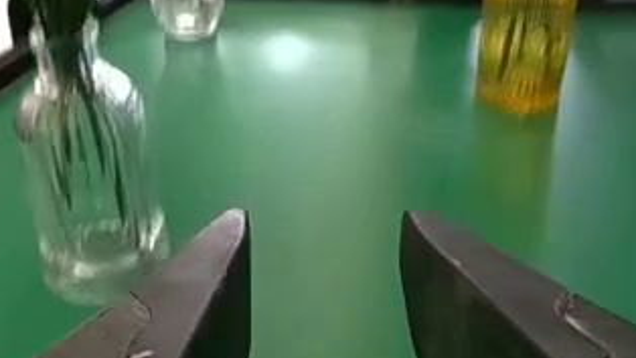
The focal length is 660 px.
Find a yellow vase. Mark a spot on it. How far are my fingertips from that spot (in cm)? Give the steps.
Where the fingertips would meet: pixel (326, 242), depth: about 11.0 cm
Yellow vase: pixel (527, 17), depth: about 45.4 cm
Ahead = object depth - fingertip depth = 45.4 - 11.0 = 34.4 cm
Right of the fingertips: about 17.2 cm
Down from the fingertips: about -9.6 cm
Total distance = sqrt(ahead^2 + right^2 + down^2) = sqrt(34.4^2 + 17.2^2 + (-9.6)^2) = 39.6 cm
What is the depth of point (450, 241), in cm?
9.0
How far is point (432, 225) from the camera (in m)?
0.097
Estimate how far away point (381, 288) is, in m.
0.318
